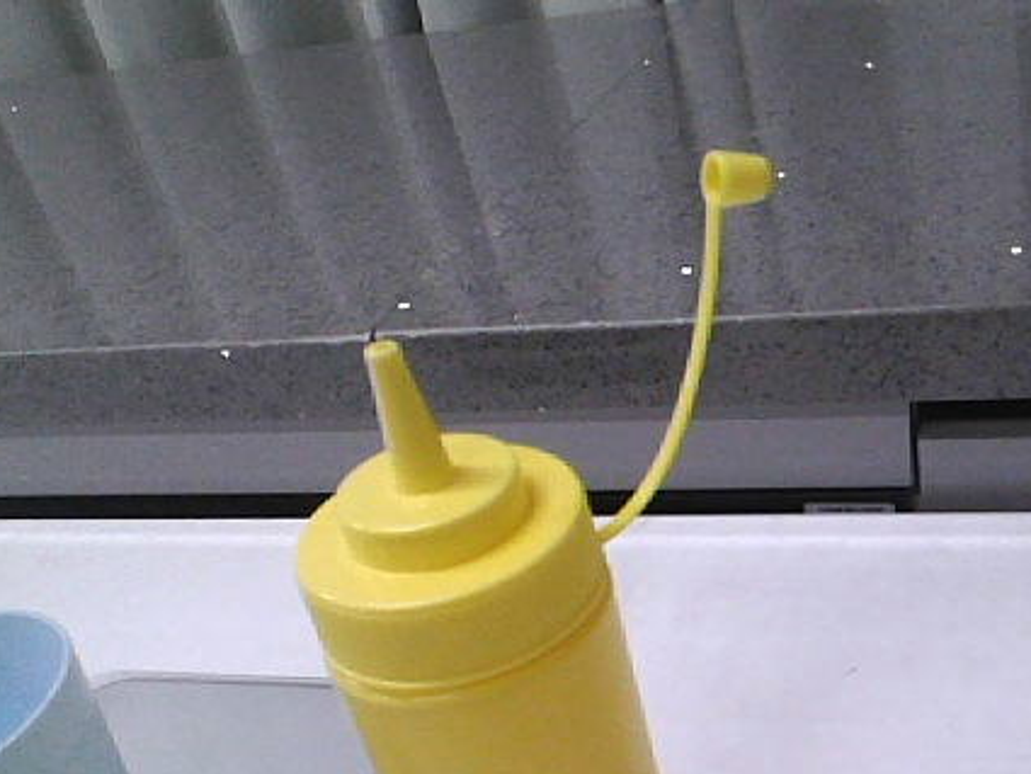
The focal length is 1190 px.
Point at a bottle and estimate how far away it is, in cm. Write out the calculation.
Location: (452, 564)
Edge pixels: (350, 704), (616, 612)
Apparent span = √((616 − 350)² + (704 − 612)²) = 281 px
Actual span ≈ 5.9 cm
Distance = focal length × actual span ÷ apparent span = 1190 × 5.9 ÷ 281 = 25.0 cm
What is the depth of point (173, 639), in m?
0.521
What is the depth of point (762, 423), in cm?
50.8
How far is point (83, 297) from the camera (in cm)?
60.6
